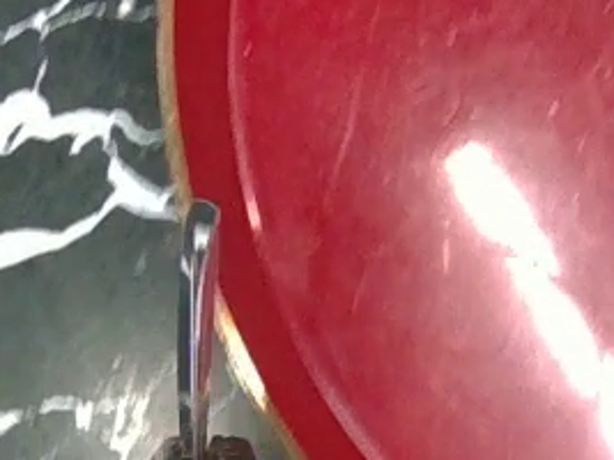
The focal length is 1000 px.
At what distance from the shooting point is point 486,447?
0.216m

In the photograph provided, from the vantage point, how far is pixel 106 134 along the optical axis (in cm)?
22.6

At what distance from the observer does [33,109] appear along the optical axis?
227 millimetres

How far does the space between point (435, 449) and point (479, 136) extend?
0.068 m

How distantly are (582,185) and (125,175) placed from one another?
0.327 feet

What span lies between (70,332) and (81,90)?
55mm

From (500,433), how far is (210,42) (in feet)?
0.340

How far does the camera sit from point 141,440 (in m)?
0.225

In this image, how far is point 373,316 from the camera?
0.217 metres

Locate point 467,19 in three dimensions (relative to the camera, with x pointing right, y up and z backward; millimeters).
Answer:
(33, 44, -218)

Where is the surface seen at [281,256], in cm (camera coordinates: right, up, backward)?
(-0.6, -0.6, -21.7)

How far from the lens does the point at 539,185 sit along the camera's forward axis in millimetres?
217

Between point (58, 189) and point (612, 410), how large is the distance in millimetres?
132

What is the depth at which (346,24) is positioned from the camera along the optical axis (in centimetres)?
21.9

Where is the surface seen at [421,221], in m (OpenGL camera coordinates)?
(0.024, 0.001, -0.218)

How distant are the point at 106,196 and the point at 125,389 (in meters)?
0.044

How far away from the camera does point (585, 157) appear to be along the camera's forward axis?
0.710ft

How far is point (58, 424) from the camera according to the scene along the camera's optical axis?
22.6 cm
